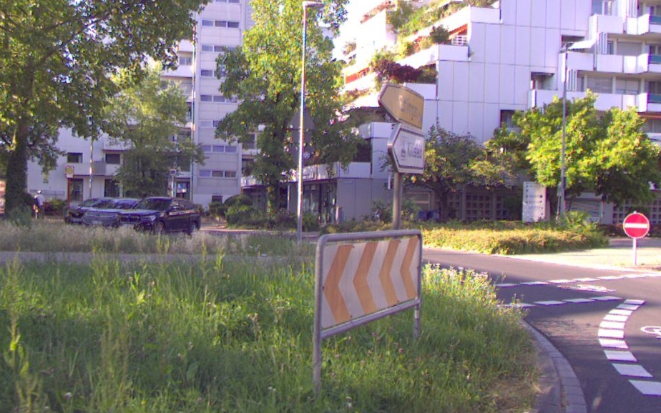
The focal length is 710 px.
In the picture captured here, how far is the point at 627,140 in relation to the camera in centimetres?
4426

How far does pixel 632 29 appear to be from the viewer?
56.6m

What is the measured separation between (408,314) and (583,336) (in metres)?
2.83

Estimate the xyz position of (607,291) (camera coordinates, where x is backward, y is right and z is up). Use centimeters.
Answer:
(-1302, 460, -139)

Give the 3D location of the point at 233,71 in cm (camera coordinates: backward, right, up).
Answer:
(-4554, -633, 842)

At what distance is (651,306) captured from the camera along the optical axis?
1105 centimetres

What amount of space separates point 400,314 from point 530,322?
2.38 metres

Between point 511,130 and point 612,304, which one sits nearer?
point 612,304

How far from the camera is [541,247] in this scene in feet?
77.1

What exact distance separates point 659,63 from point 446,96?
51.7 ft

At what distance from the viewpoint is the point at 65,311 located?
5.89 meters

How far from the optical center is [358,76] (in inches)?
2596

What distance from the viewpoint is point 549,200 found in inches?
1830

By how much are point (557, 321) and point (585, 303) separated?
2.00 m

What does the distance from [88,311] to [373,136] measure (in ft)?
149

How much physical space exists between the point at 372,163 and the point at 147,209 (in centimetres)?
2688

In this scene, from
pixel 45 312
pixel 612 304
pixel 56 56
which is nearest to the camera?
pixel 45 312

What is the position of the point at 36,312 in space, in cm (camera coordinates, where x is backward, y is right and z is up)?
(-549, -239, -84)

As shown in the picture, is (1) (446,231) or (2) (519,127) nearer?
(1) (446,231)

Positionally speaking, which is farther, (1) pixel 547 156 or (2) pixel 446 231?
(1) pixel 547 156

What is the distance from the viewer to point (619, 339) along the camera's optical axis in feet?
28.0

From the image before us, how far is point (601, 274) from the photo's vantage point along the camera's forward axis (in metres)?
15.6

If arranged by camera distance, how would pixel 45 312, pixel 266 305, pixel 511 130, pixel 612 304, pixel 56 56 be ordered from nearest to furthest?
pixel 45 312 → pixel 266 305 → pixel 612 304 → pixel 56 56 → pixel 511 130
